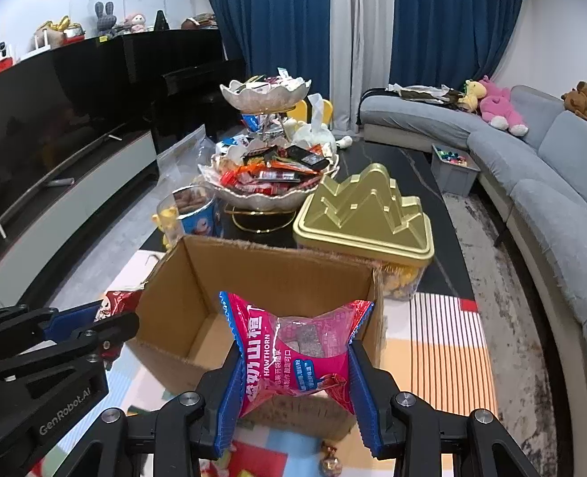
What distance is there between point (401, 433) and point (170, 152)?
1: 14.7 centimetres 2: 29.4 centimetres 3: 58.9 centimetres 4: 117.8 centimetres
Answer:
3
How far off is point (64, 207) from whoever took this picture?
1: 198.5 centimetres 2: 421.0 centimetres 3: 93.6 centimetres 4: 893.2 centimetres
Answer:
3
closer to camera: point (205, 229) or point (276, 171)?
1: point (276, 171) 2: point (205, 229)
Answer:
2
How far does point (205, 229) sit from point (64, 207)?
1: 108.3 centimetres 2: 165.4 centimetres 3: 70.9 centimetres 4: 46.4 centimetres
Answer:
1
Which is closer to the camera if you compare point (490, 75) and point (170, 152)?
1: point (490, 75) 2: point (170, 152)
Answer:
2
